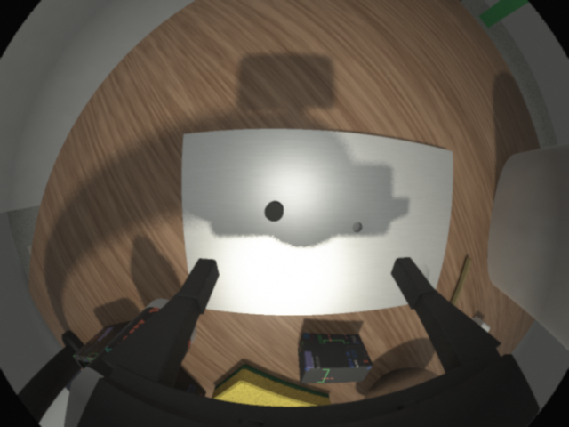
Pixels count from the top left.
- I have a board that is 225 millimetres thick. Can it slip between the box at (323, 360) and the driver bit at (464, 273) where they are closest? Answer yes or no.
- no
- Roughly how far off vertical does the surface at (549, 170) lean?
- approximately 6°
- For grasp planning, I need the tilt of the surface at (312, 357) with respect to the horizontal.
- approximately 90°
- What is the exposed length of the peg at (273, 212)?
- approximately 13 millimetres
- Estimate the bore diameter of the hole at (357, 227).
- approximately 7 millimetres
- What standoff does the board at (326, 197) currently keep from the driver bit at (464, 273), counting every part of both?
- approximately 39 millimetres
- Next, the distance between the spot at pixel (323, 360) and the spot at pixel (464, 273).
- approximately 158 millimetres
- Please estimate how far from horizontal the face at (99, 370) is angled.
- approximately 89°
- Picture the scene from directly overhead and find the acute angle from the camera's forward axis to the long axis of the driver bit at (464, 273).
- approximately 6°
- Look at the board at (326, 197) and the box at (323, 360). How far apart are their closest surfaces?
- approximately 25 millimetres
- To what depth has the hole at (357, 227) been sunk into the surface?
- approximately 5 millimetres
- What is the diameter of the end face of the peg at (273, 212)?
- approximately 11 millimetres
